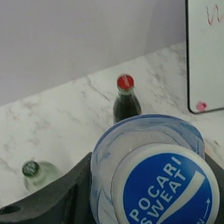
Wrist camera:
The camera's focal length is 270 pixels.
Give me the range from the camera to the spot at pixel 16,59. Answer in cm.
62.4
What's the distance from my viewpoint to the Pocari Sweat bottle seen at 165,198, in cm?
7.2
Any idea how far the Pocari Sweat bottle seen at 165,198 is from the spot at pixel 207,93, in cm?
59.2
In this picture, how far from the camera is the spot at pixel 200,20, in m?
0.541
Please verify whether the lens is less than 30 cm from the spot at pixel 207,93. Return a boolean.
False
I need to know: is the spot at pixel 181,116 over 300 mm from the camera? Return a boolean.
True
